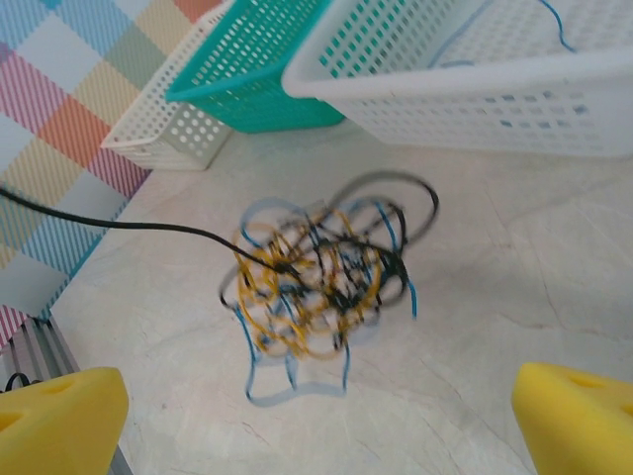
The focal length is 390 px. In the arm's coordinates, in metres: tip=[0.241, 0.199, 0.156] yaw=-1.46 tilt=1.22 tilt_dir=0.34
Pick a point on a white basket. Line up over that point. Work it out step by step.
White basket: pixel (515, 73)
Spot straight below the gripper: (481, 474)
Offset right in the image ≈ 0.079 m
Offset up in the image ≈ 0.132 m
Image right, in the arm's axes = (cos(yaw), sin(yaw)) = (cos(-1.46), sin(-1.46)) = (0.111, -0.994)
Image up, in the arm's axes = (-sin(yaw), cos(yaw)) = (0.994, 0.111)
Move = offset right * image right + offset up * image up = 0.079 * (0.111, -0.994) + 0.132 * (0.994, 0.111) = (0.140, -0.064) m
Target = tip + move = (0.241, 0.199) + (0.140, -0.064) = (0.381, 0.135) m
Distance to move = sqrt(0.140^2 + (-0.064)^2) = 0.154 m
Already lined up (within 0.02 m)? 0.154 >= 0.02, so no
